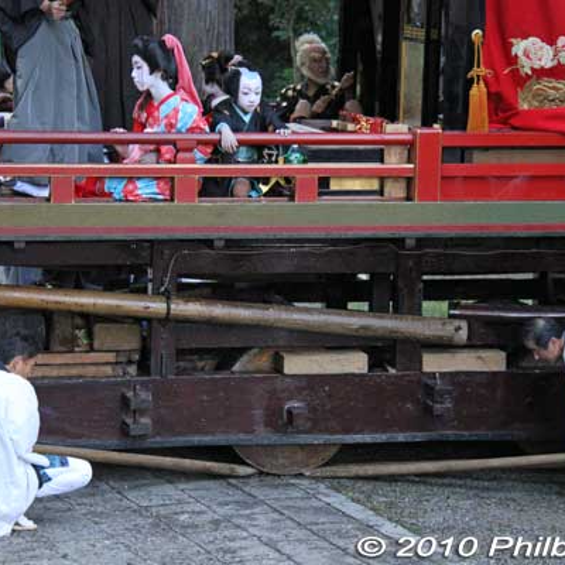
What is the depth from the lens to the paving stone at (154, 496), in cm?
1117.7
